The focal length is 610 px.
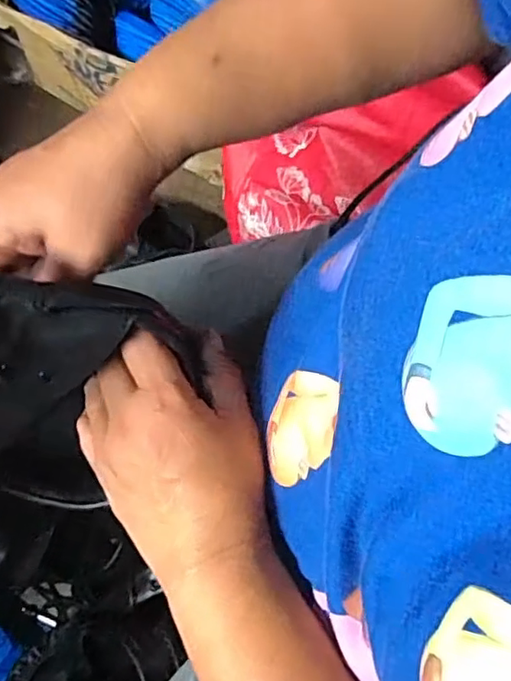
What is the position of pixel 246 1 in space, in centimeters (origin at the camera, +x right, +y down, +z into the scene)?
(-0.5, -14.6, 26.8)

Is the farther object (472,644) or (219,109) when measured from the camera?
(219,109)

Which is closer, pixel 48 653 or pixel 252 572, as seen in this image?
pixel 252 572

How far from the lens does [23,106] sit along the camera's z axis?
2.989 feet

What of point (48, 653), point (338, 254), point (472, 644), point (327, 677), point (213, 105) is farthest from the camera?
point (48, 653)

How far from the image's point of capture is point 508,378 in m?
0.178

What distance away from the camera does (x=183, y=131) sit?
0.274 meters

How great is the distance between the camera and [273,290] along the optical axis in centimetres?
41.2

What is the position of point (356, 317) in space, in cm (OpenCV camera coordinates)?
(3.6, -0.8, 22.6)

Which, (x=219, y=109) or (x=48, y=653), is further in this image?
(x=48, y=653)

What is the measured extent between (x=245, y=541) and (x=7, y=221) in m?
0.183

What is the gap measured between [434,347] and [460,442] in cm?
3.0

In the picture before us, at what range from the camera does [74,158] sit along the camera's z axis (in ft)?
0.873

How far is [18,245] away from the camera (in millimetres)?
278

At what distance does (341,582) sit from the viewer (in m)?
0.243

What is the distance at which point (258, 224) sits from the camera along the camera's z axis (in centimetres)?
68.8

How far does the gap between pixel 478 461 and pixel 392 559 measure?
0.051 m

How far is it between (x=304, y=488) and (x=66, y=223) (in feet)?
0.520

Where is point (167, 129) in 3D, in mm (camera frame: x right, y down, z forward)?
(-40, -93, 271)

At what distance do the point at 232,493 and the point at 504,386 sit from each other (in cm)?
13.8

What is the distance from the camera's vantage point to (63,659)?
60.6cm

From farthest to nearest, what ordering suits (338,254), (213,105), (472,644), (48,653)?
(48,653)
(338,254)
(213,105)
(472,644)

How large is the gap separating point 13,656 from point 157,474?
556mm
